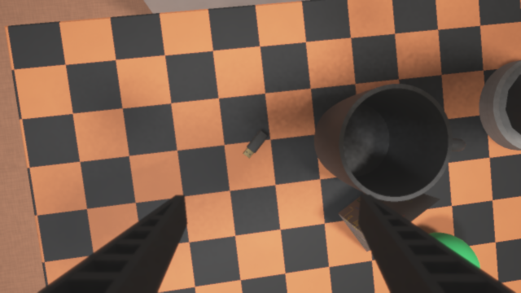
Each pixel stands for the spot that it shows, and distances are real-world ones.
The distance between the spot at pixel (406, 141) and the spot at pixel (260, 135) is 13 centimeters.
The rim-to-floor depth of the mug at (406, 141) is 8 centimeters.
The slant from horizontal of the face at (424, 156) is 89°.
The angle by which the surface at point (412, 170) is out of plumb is 1°.
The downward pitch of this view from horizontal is 85°.
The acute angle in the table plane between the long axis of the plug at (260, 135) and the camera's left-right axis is 52°.
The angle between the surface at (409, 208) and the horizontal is 90°.
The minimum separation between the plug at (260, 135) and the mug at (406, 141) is 4 centimeters.
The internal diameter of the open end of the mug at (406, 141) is 8 centimeters.
